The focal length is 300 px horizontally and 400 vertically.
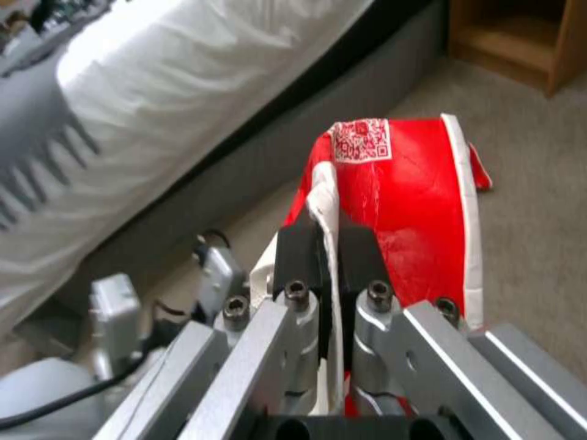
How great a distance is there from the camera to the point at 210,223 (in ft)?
3.77

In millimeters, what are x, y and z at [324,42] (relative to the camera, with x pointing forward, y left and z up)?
(941, -96, 426)

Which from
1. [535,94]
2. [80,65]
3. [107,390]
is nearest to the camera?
[107,390]

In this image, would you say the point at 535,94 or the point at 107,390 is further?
the point at 535,94

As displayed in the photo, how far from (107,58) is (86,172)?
9.51 inches

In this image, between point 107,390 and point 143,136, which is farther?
point 143,136

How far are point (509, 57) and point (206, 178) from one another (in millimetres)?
1136

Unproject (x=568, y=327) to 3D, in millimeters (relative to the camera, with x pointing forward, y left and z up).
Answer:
(617, -574, -169)

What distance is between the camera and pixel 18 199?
78.0 cm

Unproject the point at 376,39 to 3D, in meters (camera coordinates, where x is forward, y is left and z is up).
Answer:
(1.023, -0.282, 0.471)

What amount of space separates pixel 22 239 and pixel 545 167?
4.919 ft

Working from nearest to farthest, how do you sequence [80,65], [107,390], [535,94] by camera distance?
[107,390]
[80,65]
[535,94]

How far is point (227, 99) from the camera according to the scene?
910 millimetres

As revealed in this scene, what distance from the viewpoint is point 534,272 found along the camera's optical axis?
27.57 inches

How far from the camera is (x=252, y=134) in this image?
1029 mm

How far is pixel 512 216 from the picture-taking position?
0.80 m

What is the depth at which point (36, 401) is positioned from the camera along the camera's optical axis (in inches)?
12.23

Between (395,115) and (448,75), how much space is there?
0.27m

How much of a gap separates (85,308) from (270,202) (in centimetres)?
76.7

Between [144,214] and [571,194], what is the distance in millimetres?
1279

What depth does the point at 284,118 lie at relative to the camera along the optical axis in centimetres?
103.2

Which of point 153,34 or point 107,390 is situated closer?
point 107,390

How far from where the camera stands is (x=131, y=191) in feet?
2.94
